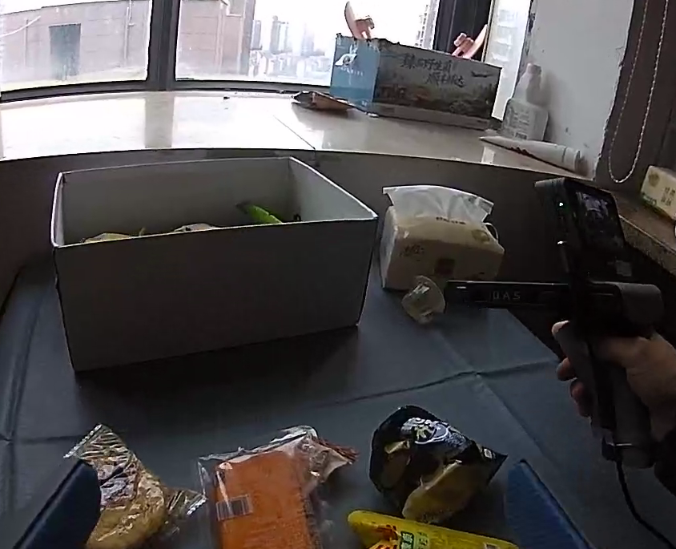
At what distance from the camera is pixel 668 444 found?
0.835 ft

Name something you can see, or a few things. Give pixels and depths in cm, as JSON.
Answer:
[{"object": "white box", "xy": [211, 277], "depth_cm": 40.5}, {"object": "cookie pack", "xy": [127, 506], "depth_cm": 25.8}, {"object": "printed carton", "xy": [416, 81], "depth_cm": 95.1}, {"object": "dark chip bag", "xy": [428, 462], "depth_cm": 30.7}]

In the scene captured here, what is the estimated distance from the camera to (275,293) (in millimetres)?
445

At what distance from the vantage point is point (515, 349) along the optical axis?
518 mm

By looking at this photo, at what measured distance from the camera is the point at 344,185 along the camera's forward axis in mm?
668

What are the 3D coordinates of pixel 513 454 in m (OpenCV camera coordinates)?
(0.149, 0.147, 0.375)

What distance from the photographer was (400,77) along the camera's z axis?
0.934 meters

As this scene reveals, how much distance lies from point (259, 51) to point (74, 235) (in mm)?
762

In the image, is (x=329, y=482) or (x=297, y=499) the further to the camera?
(x=329, y=482)

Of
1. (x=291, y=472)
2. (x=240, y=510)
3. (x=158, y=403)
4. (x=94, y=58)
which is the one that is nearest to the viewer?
(x=240, y=510)

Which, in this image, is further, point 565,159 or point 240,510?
point 565,159

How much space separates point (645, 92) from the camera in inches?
29.49

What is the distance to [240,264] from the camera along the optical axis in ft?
1.351

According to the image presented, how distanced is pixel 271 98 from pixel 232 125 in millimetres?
310

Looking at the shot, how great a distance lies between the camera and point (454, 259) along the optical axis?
571mm

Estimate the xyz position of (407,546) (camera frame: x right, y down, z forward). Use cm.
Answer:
(4.3, 15.8, 25.6)

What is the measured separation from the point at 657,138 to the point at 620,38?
225 millimetres
